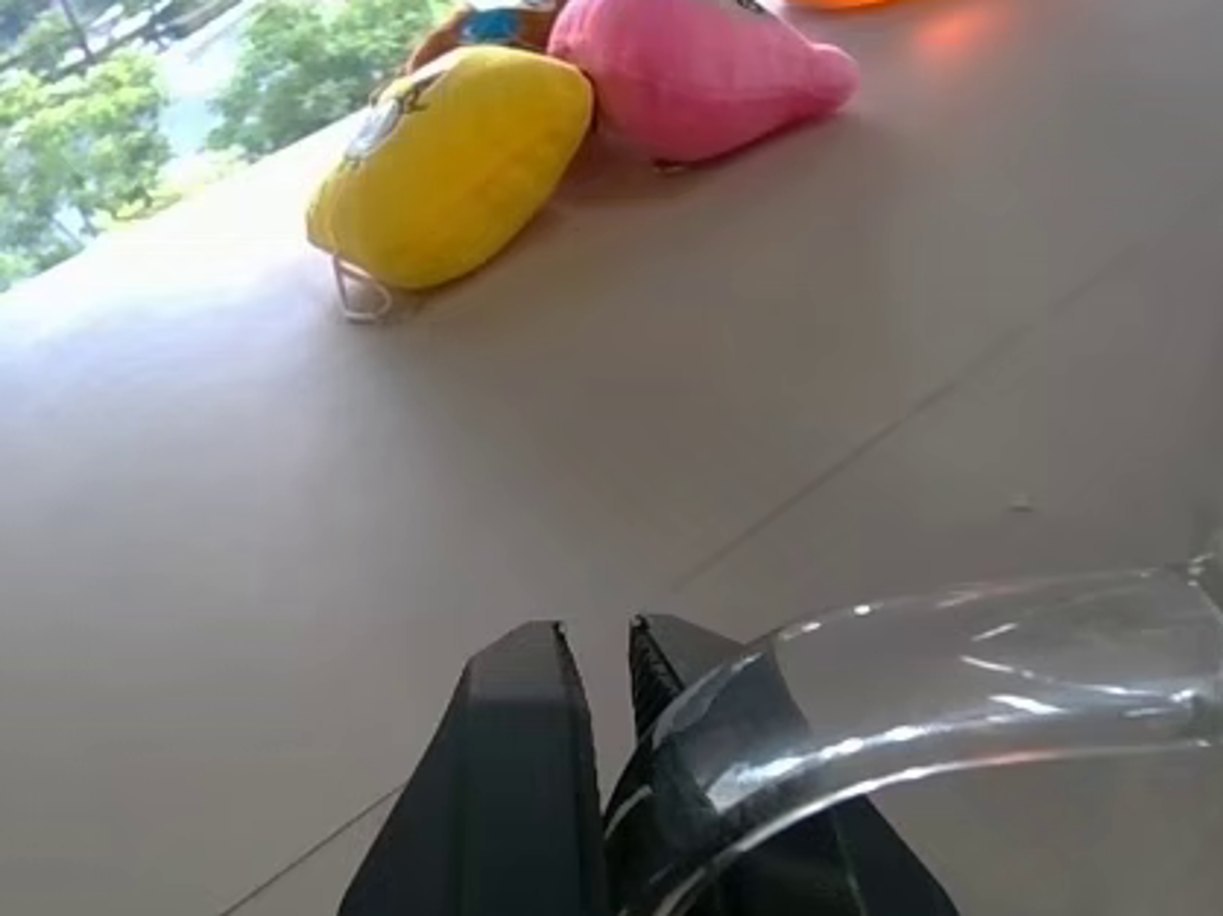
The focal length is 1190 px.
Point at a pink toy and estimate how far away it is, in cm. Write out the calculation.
Location: (697, 74)
Endpoints: (570, 3), (786, 126)
Apparent span = √((786 - 570)² + (126 - 3)²) = 249 px
Physical span ≈ 8.1 cm
Depth = focal length × physical span / apparent span = 1190 × 8.1 / 249 = 38.7 cm
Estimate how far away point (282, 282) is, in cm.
42.0
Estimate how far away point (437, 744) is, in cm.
7.9
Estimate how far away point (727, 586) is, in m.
0.213
